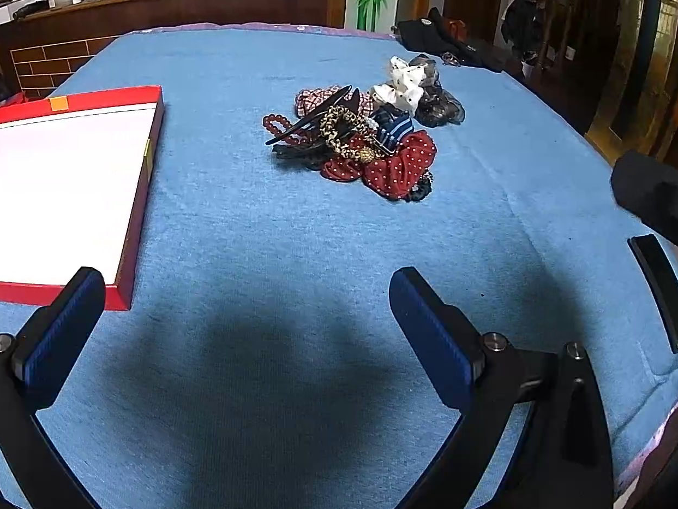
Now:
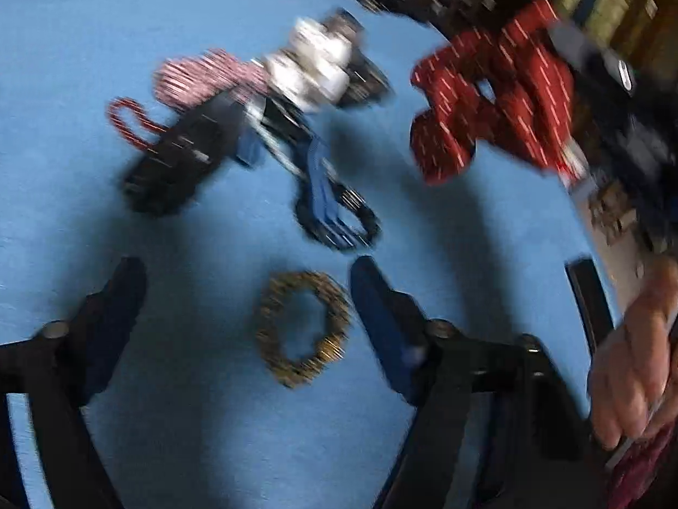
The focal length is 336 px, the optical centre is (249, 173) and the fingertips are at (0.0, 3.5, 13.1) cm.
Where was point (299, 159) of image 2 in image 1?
[397, 146]
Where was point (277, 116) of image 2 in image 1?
[382, 121]
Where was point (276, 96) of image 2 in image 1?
[381, 107]
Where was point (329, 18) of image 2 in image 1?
[411, 59]
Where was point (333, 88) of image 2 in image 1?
[415, 97]
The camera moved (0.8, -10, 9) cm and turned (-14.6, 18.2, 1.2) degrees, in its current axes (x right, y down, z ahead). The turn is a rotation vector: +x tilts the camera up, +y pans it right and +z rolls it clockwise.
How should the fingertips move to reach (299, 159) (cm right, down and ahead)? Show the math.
In image 1: (397, 146)
Lens distortion: small
Without the rotation = (397, 146) rotated by (14.6, -18.2, -1.2) degrees = (284, 60)
Disparity in y = 60 − 159 = -99 px
Pixels from centre = 60 − 173 = -113 px
Depth = (focal length × move down − pixels from centre × move ahead) ÷ disparity = (336 × (-10) − (-113) × 9) ÷ (-99) = (-3360 − (-1017)) ÷ (-99) = -2343 ÷ (-99) = 23.7 cm
Right of the camera = (x − centre x) × depth ÷ focal length = (299 − 249) × 23.7 ÷ 336 = 3.5 cm
Down from the camera = (y − centre y) × depth ÷ focal length = (159 − 173) × 23.7 ÷ 336 = -1.0 cm
Offset = (right, down, depth) − fingertips = (3.5, -1.0, 23.7) − (0.0, 3.5, 13.1) = (3.5, -4.5, 10.6) cm
If I closed now, would that point be between the fingertips? no
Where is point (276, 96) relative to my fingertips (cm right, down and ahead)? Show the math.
In image 1: (381, 107)
Lens distortion: small
Without the rotation = (381, 107) rotated by (14.6, -18.2, -1.2) degrees = (271, 17)
Disparity in y = 17 − 96 = -79 px
Pixels from centre = 17 − 173 = -156 px
Depth = (focal length × move down − pixels from centre × move ahead) ÷ disparity = (336 × (-10) − (-156) × 9) ÷ (-79) = (-3360 − (-1404)) ÷ (-79) = -1956 ÷ (-79) = 24.8 cm
Right of the camera = (x − centre x) × depth ÷ focal length = (276 − 249) × 24.8 ÷ 336 = 2.0 cm
Down from the camera = (y − centre y) × depth ÷ focal length = (96 − 173) × 24.8 ÷ 336 = -5.7 cm
Offset = (right, down, depth) − fingertips = (2.0, -5.7, 24.8) − (0.0, 3.5, 13.1) = (2.0, -9.2, 11.7) cm
If I closed now, would that point be between the fingertips? no
